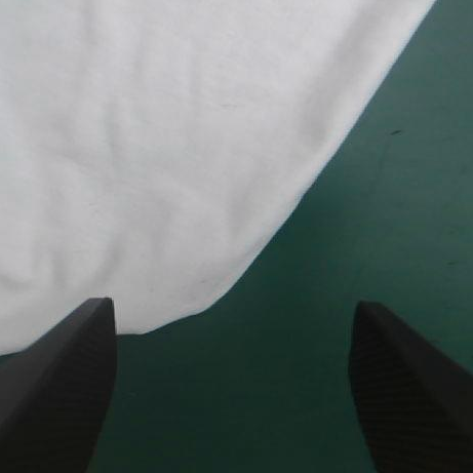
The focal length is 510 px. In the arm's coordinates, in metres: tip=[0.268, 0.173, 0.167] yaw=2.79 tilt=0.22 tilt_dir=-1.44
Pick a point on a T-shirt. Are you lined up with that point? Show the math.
T-shirt: pixel (107, 134)
Going straight down, the gripper lands at: (250, 252)
Offset right in the image ≈ -0.057 m
Offset up in the image ≈ 0.044 m
Image right, in the arm's axes = (cos(yaw), sin(yaw)) = (cos(2.79), sin(2.79)) = (-0.939, 0.344)
Image up, in the arm's axes = (-sin(yaw), cos(yaw)) = (-0.344, -0.939)
Move = offset right × image right + offset up × image up = -0.057 × (-0.939, 0.344) + 0.044 × (-0.344, -0.939) = (0.038, -0.061) m
New position = tip + move = (0.268, 0.173) + (0.038, -0.061) = (0.306, 0.112) m
Length of the move = √(0.038² + (-0.061)²) = 0.072 m
Lined up (within 0.02 m)? 0.072 ≥ 0.02, so no
